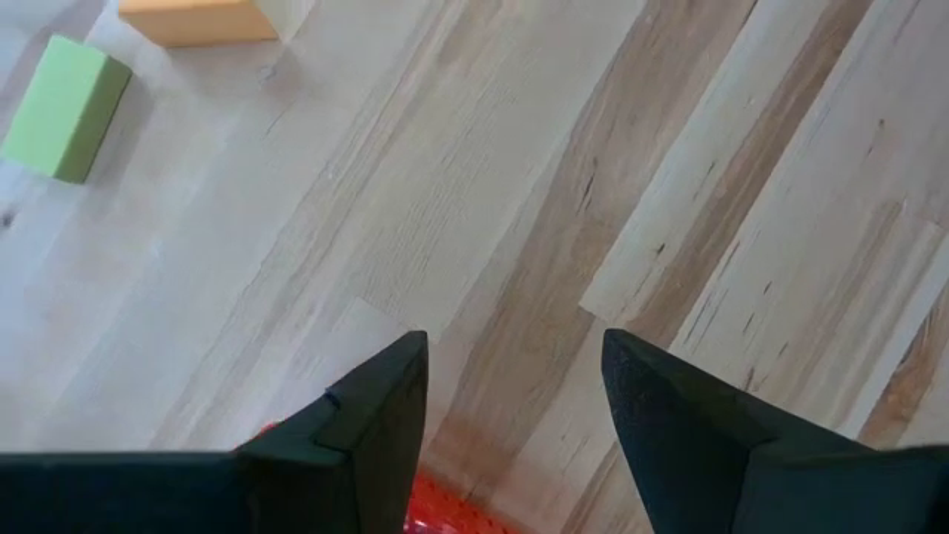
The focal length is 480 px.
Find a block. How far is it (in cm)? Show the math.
Position in the image: (80, 79)
Edges: (39, 171), (93, 48)
Size in the image = sqrt((93 - 39)^2 + (171 - 48)^2) = 134 px
Real size ≈ 6.1 cm
Depth = focal length * real size / size in the image = 480 * 6.1 / 134 = 21.9 cm
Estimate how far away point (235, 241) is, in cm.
22.3
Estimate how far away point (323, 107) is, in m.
0.225
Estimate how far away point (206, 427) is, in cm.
21.8
